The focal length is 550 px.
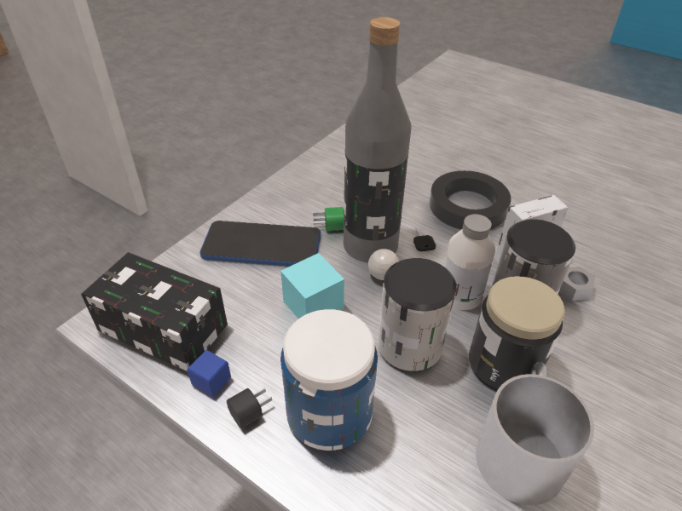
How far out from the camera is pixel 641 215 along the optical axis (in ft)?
2.672

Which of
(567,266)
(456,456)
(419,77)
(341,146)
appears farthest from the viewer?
(419,77)

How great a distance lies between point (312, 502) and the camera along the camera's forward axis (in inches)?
19.90

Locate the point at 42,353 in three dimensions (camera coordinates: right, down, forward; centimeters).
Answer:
(-74.8, 24.4, 138.0)

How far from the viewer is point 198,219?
176.5 cm

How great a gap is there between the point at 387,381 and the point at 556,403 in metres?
0.173

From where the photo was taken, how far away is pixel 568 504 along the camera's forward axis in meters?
0.507

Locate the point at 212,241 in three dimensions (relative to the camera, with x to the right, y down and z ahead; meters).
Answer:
(-0.175, -0.019, 0.751)

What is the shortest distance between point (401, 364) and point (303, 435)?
0.444 feet

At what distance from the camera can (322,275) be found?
64.2cm

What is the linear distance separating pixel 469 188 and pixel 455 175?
31mm

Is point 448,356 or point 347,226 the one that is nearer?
point 448,356

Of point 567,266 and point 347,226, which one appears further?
point 347,226

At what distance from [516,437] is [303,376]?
237 millimetres

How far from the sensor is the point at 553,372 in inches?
24.09

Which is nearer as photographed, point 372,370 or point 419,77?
point 372,370

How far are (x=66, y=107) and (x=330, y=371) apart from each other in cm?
152.3

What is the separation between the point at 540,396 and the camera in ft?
1.721

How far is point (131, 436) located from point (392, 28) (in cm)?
105.3

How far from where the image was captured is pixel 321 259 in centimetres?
66.2

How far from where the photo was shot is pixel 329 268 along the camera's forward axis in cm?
65.1

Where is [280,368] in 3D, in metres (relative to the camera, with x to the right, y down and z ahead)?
(-0.068, 0.125, 0.612)

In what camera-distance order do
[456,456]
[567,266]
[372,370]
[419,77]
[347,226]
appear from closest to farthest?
[372,370] < [456,456] < [567,266] < [347,226] < [419,77]
